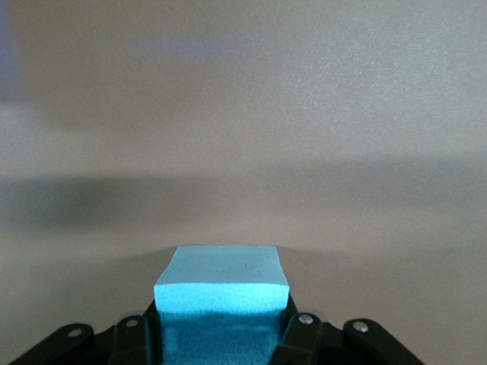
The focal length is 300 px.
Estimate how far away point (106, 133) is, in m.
0.170
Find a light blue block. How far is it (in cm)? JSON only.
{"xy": [222, 296], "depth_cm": 12.3}
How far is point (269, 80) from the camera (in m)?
0.165
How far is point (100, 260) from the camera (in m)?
0.181
